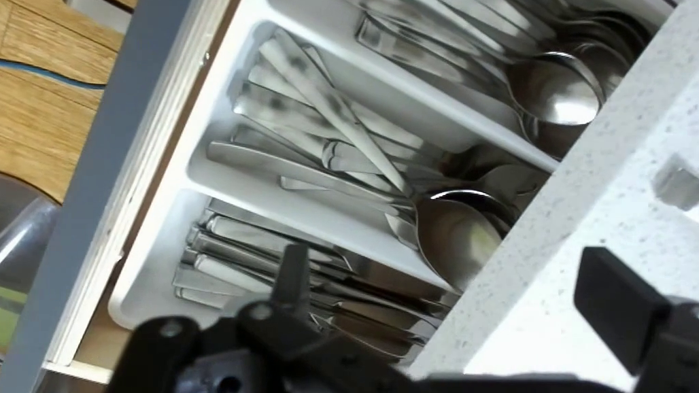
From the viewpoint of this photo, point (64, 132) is 105.7 cm away.
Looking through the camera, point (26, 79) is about 100.2 cm away.
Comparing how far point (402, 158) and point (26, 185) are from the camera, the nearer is point (402, 158).
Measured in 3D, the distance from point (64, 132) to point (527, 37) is 102.4 cm.
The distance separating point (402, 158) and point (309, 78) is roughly 8.9 cm.
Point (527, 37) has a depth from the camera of 32.8 cm.
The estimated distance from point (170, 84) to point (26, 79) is 89.5 cm.
